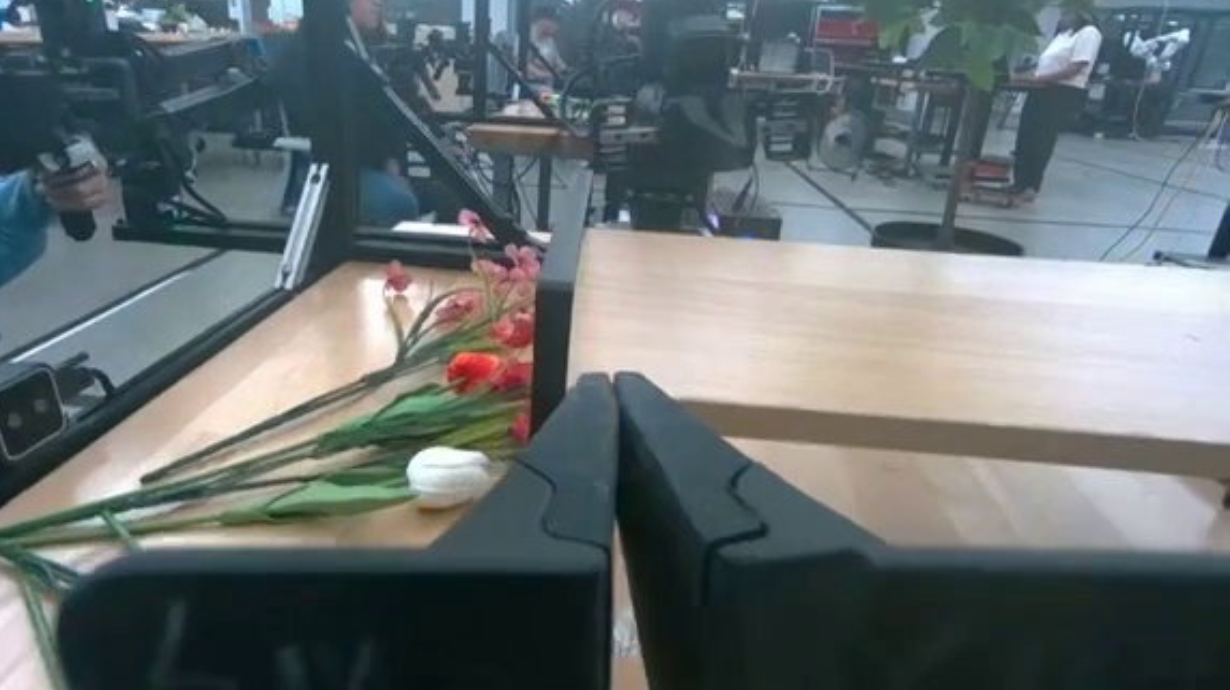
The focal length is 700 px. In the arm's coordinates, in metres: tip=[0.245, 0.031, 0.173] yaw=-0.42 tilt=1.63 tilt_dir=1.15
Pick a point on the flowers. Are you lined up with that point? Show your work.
Flowers: at (435, 424)
Spot straight below the gripper: below the picture
Error right in the picture ≈ -0.067 m
Error up in the picture ≈ 0.295 m
Picture right, in the arm's axes = (cos(yaw), sin(yaw)) = (cos(-0.42), sin(-0.42)) = (0.913, -0.408)
Picture up, in the arm's axes = (-sin(yaw), cos(yaw)) = (0.408, 0.913)
Move = error right · picture right + error up · picture up = -0.067 · (0.913, -0.408) + 0.295 · (0.408, 0.913) = (0.059, 0.297) m
Goal = tip + move = (0.245, 0.031) + (0.059, 0.297) = (0.304, 0.328) m
Length of the move = √(0.059² + 0.297²) = 0.303 m
Lined up (within 0.02 m)? 0.303 ≥ 0.02, so no
